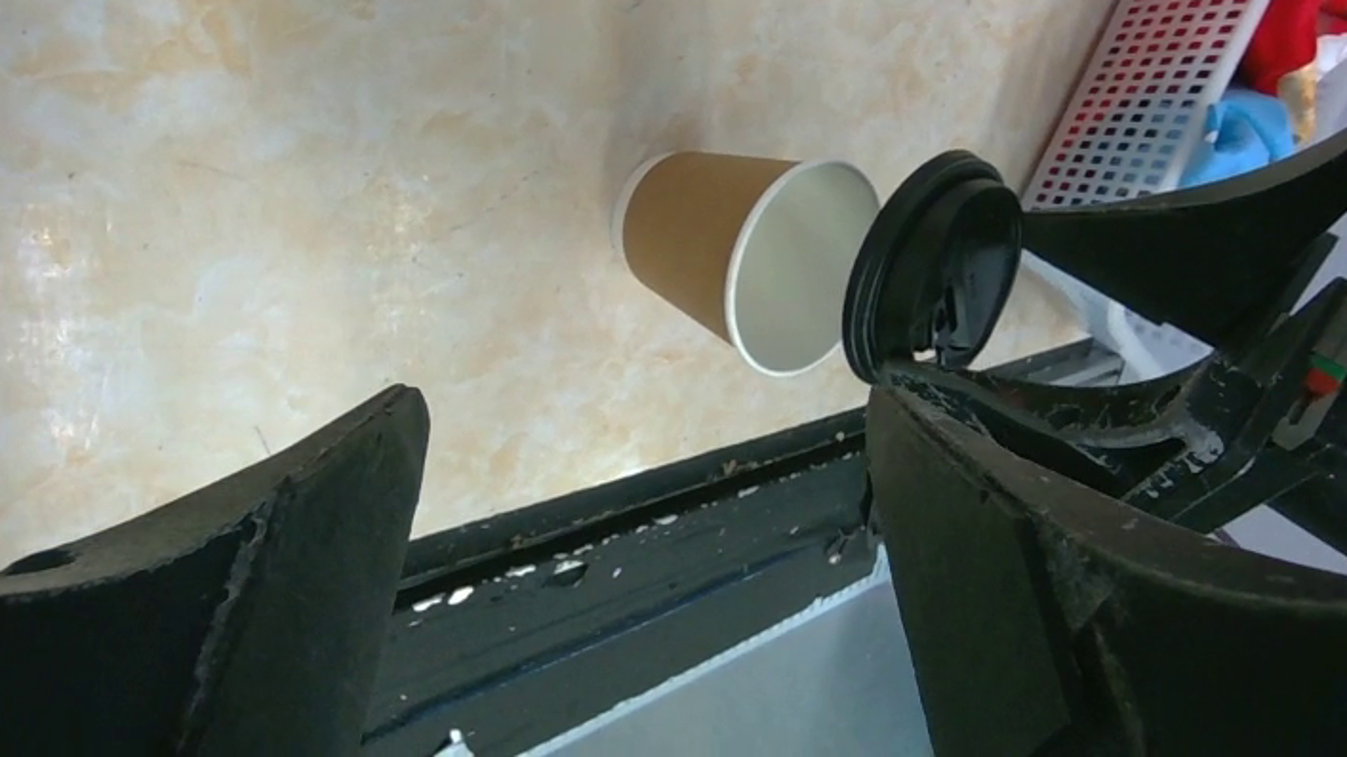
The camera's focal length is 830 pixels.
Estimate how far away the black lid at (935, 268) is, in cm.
28.6
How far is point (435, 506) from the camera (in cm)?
35.9
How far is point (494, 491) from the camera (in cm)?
37.7
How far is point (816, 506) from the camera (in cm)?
54.8
